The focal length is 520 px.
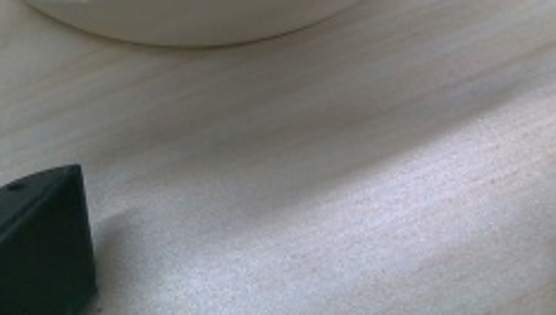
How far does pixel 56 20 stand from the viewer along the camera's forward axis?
0.408 feet

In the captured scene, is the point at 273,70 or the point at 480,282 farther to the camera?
the point at 273,70

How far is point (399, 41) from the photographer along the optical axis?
121 millimetres

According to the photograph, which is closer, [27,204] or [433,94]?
[27,204]

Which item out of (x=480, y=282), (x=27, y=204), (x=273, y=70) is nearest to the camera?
(x=27, y=204)

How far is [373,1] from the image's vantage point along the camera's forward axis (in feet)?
0.416

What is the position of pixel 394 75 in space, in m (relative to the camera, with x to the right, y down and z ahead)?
(0.027, -0.019, 0.117)

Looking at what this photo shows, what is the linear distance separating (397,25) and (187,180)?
0.203 ft

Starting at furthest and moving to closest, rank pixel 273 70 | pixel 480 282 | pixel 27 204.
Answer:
pixel 273 70 > pixel 480 282 > pixel 27 204

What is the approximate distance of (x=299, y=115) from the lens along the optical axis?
11.3 centimetres

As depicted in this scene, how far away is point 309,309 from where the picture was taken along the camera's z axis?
0.095 meters

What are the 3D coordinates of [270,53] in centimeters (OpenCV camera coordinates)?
(-0.2, -2.4, 12.0)

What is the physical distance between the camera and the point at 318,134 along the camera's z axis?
11.0cm

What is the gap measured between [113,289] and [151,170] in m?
0.025

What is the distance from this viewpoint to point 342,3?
124mm

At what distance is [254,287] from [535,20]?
0.303 ft

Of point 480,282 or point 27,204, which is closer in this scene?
point 27,204

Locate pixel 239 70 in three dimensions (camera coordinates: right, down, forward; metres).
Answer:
(-0.009, -0.020, 0.118)

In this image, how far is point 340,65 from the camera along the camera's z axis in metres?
0.118

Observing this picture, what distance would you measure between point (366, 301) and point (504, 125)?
0.050 m

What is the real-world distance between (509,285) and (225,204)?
5.6 cm

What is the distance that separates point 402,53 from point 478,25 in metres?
0.021

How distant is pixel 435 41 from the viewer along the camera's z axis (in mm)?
121
